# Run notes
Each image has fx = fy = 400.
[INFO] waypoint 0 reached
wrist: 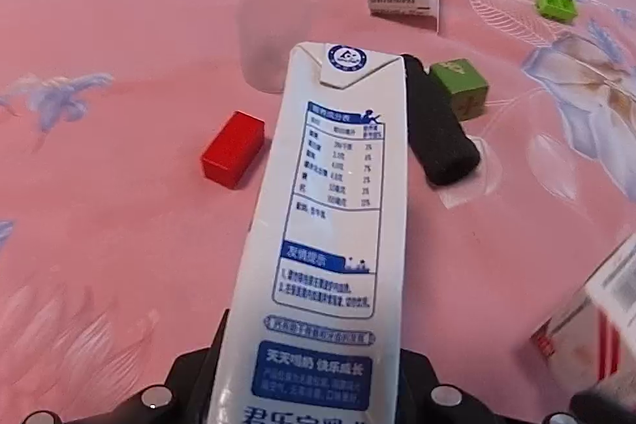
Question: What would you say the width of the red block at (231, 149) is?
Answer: 0.026 m

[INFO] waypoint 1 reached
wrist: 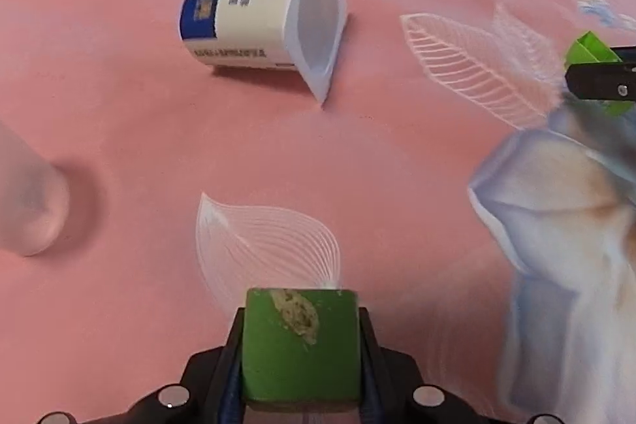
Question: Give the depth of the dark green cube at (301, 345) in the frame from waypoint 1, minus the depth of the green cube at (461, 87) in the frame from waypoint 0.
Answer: -0.133 m

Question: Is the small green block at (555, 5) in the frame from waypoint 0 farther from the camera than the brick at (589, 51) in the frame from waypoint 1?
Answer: yep

